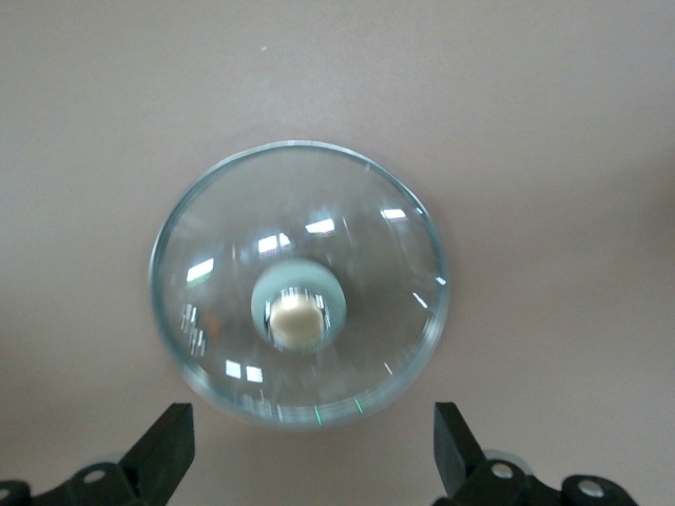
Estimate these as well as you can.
**Question:** Find the lid and give the pixel.
**Answer:** (301, 285)

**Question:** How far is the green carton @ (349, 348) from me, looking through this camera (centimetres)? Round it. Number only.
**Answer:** No green carton in view.

**Question:** Which is nearest the camera out of the point at (54, 28) and the point at (576, 350)?
**Answer:** point at (54, 28)

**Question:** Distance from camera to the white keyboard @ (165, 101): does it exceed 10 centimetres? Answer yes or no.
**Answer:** No white keyboard visible.

**Question:** How far back from the lens is the point at (272, 367) (centimetres)? Round it. Number only.
**Answer:** 35

